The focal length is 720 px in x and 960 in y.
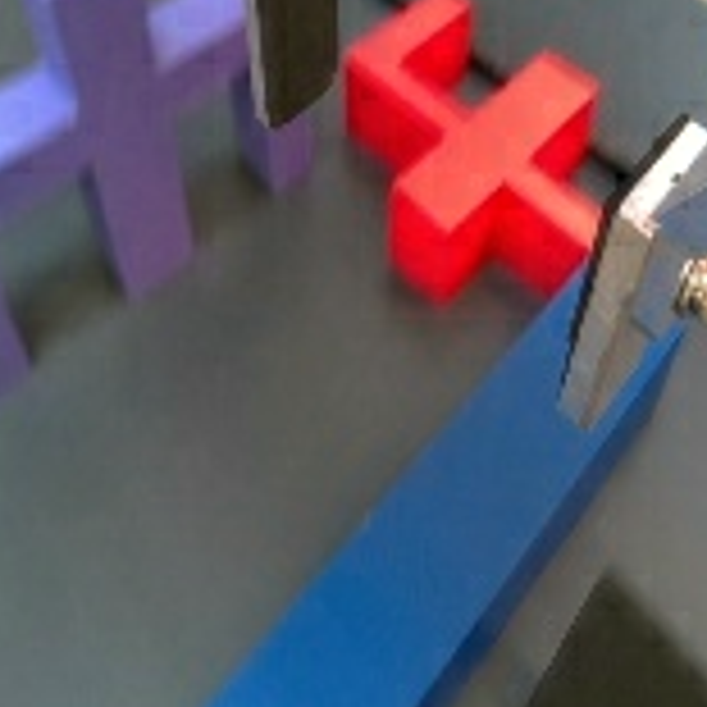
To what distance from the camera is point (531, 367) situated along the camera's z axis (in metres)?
0.23

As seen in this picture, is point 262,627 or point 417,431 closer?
point 262,627

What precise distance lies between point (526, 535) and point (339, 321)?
4.50 inches

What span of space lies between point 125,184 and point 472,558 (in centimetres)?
16.4

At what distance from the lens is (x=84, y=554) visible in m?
0.24

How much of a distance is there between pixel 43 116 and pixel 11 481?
0.311 ft

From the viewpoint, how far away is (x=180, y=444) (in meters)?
0.26

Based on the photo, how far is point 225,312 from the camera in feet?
0.95

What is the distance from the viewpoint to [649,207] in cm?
10.7

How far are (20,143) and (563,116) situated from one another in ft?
0.68

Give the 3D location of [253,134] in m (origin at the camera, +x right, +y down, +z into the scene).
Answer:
(-0.044, -0.073, 0.318)

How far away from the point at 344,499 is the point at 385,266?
0.283ft

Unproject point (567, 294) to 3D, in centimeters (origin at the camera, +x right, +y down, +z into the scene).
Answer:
(7.3, -1.5, 24.0)

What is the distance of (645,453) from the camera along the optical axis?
0.25 m

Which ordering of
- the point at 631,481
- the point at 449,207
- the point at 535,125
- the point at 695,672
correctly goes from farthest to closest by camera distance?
the point at 535,125, the point at 449,207, the point at 631,481, the point at 695,672

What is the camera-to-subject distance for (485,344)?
10.93 inches

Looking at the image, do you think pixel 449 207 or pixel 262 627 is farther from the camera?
pixel 449 207

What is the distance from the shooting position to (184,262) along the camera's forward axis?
30.4 cm

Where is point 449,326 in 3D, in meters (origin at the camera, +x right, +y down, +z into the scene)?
(0.038, -0.008, 0.283)

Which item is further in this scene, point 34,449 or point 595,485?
point 34,449

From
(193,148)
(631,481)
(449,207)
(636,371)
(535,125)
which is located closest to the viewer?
(636,371)

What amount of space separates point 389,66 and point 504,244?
8.1 centimetres

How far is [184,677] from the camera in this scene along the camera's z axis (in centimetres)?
21.6
